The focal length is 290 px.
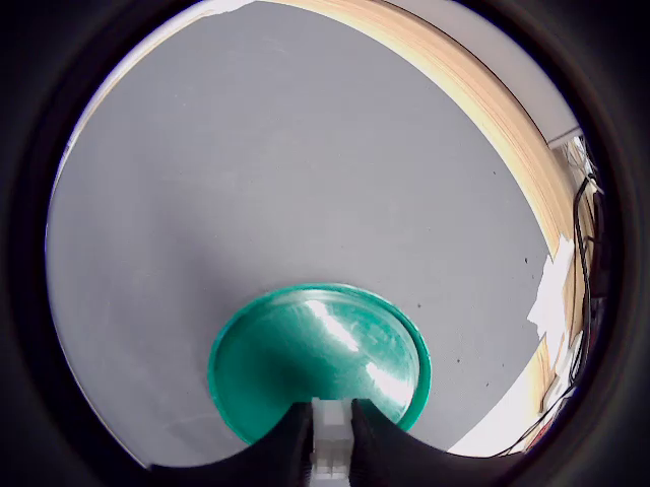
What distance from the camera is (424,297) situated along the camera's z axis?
0.10 m

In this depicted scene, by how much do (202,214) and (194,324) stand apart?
4.2 centimetres

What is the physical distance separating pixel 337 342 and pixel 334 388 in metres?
0.02

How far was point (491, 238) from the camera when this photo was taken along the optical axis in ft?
0.36

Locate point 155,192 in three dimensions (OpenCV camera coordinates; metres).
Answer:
(-0.074, -0.026, 0.097)

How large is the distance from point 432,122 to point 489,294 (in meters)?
0.08

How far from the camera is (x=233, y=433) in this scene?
0.09 metres

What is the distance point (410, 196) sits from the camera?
0.351ft

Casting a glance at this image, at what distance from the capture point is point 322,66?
0.361ft

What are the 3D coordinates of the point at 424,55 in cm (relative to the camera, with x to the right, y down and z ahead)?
(6.0, -12.4, 11.9)

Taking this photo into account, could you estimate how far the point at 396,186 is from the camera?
10.7 cm

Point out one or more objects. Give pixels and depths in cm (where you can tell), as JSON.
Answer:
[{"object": "green lid", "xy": [305, 355], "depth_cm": 9.5}, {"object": "white terminal", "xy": [331, 437]}]

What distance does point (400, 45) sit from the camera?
0.387 ft

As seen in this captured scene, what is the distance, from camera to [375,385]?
0.10 meters

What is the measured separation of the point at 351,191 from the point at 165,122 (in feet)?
0.33
